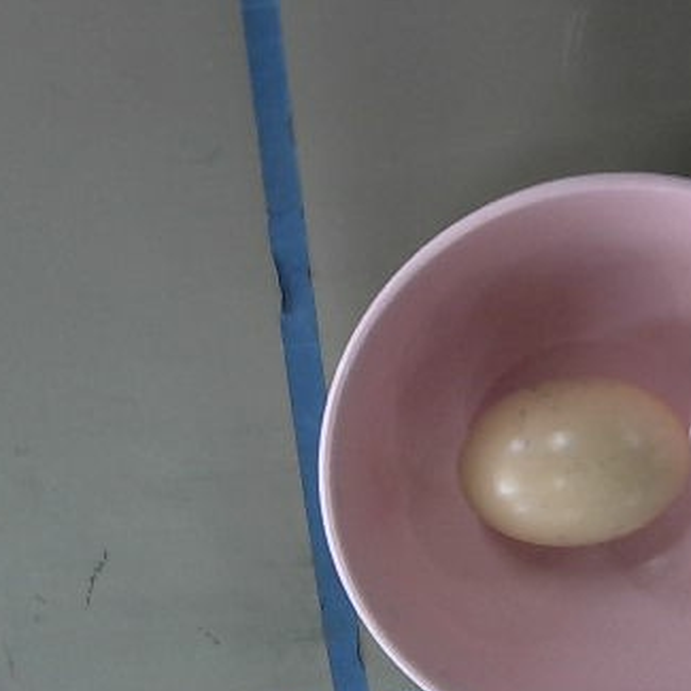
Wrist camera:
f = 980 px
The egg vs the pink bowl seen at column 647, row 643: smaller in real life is the egg.
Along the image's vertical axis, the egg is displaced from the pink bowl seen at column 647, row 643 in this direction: up.
